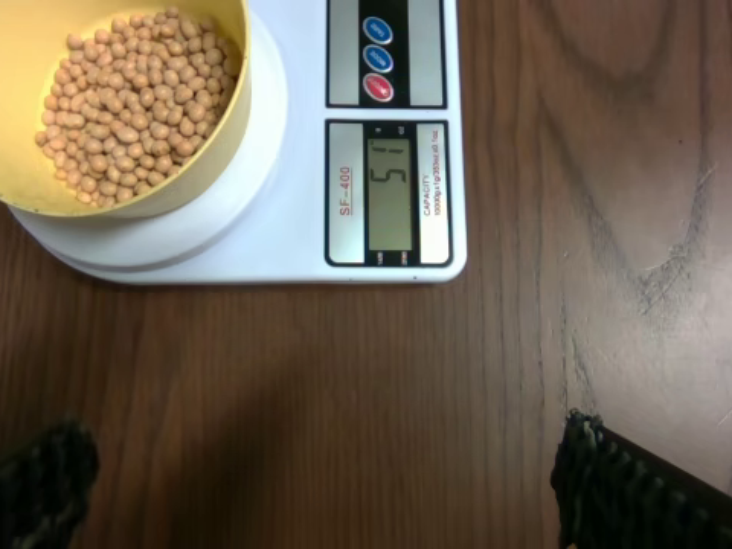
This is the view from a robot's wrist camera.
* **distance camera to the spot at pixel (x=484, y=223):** 23.1 centimetres
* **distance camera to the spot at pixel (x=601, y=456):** 8.8 centimetres
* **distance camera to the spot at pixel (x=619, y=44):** 24.6 centimetres
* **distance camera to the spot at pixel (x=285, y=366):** 22.0 centimetres
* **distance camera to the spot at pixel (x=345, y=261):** 21.0 centimetres
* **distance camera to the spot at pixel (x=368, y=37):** 23.5 centimetres
